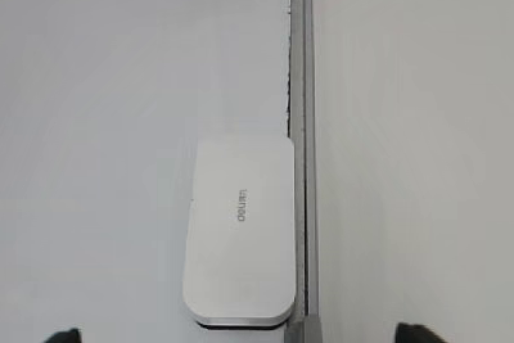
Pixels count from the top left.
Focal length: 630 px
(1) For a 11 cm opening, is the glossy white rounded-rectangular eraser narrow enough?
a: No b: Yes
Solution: b: Yes
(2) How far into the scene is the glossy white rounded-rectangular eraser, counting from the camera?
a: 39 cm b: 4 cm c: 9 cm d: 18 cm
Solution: a: 39 cm
